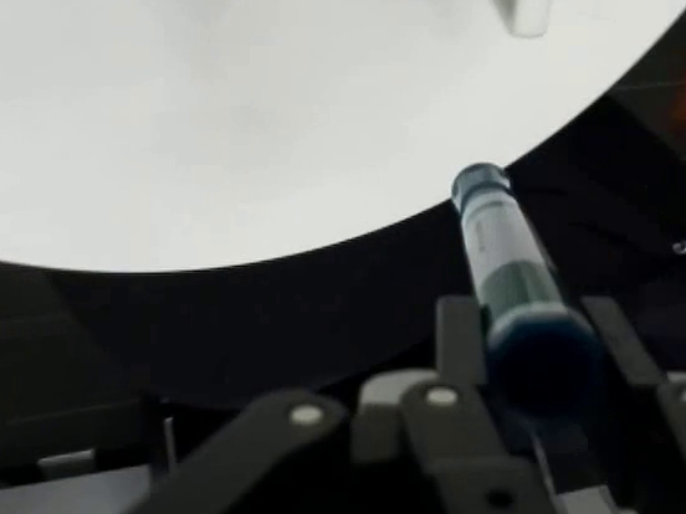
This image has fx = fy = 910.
(1) Give me the depth of the marker at <507, 257>. Report lengths in centimeters. Answer in a sentence.
Solution: I'd estimate 18.3 cm.
(2) Tell me if the spot at <85, 21> is nearer to the camera than 70 cm.
Solution: Yep
(3) Say which is nearer to the lens: the spot at <218, 144> or the spot at <96, 432>. Answer in a sentence.
Solution: It looks like the spot at <218, 144> is nearer.
(4) i need the depth for the spot at <65, 365>
Report lengths in centimeters. Answer in a sentence.
Solution: It's about 155.3 cm away.
